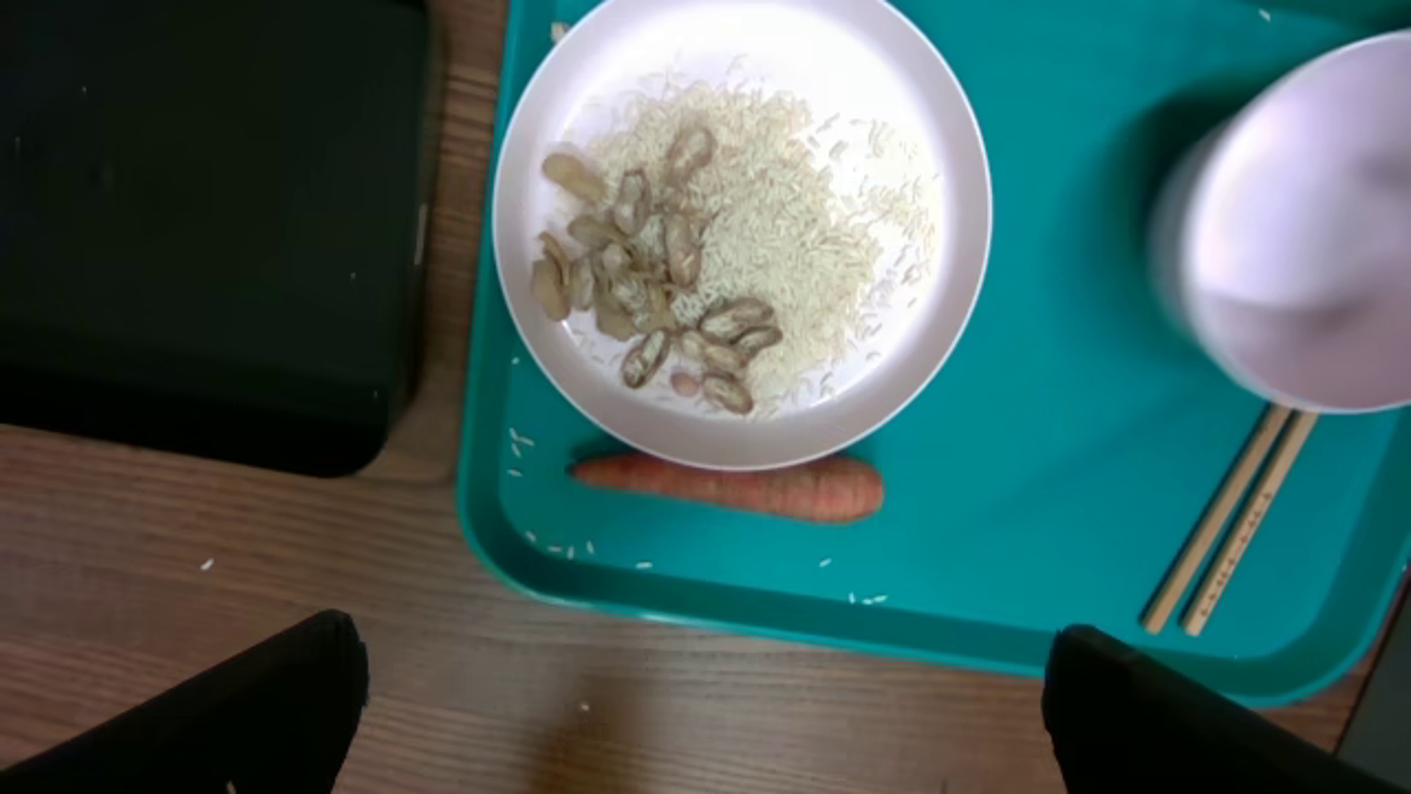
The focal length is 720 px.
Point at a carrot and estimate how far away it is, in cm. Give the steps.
Position in the image: (825, 492)
Endpoints: (585, 484), (882, 490)
Size in the image = √((882 - 585)² + (490 - 484)²) = 297 px
Physical size ≈ 12.2 cm
Depth = focal length · physical size / size in the image = 720 · 12.2 / 297 = 29.6 cm
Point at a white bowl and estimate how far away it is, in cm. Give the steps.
Position in the image: (834, 51)
Endpoints: (494, 234), (988, 234)
Size in the image = 988 - 494 = 494 px
Physical size ≈ 18.7 cm
Depth = focal length · physical size / size in the image = 720 · 18.7 / 494 = 27.3 cm
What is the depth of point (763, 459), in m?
0.290
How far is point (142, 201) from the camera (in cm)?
27.8
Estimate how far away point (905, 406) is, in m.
0.305
